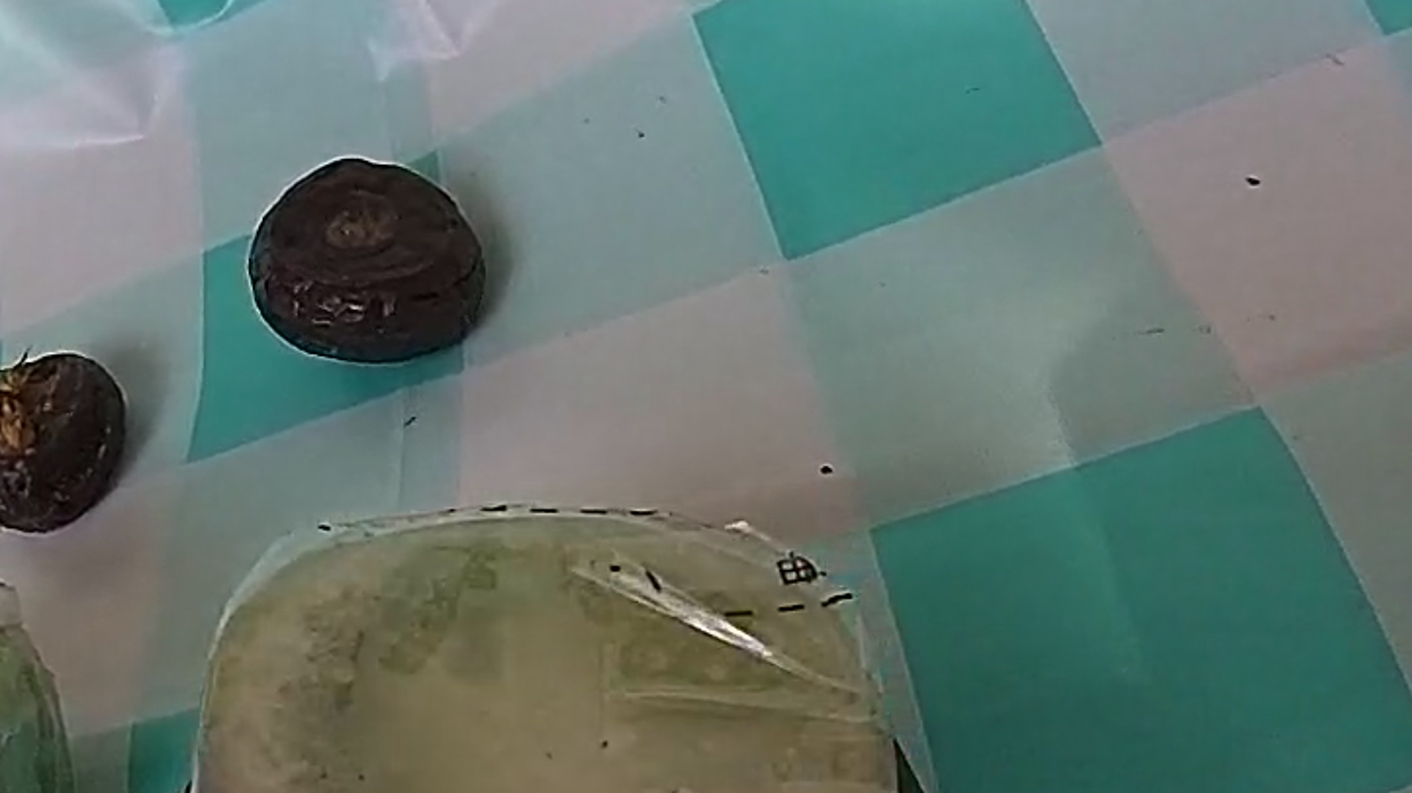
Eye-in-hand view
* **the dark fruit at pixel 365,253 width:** 4.0cm.
